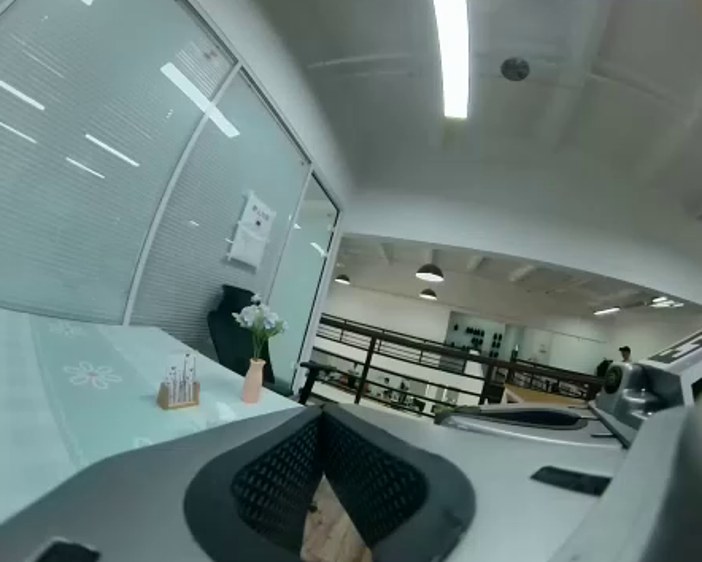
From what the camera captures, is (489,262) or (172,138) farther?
(489,262)

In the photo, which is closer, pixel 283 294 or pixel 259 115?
pixel 259 115

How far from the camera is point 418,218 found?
9.265 feet

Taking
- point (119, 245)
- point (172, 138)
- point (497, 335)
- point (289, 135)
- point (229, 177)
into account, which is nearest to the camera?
point (119, 245)

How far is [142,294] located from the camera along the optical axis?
2.988 ft

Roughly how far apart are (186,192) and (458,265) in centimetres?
405.9

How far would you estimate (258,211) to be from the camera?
160.7cm

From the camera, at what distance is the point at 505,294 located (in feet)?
12.18

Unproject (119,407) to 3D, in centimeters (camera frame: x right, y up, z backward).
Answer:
(-49.7, -28.2, -34.9)

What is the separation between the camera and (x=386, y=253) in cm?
430.0

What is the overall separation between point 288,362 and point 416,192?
2561 millimetres

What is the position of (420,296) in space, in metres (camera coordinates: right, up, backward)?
(1.191, -0.260, -4.080)

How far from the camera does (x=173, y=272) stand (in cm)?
107.0

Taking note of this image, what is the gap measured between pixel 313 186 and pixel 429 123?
161.1 centimetres

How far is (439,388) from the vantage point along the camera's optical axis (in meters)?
2.90

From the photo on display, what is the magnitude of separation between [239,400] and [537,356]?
4.39 meters

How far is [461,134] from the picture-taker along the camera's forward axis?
254.8 cm

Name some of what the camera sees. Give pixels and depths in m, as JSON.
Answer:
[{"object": "container", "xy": [178, 388], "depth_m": 0.478}]
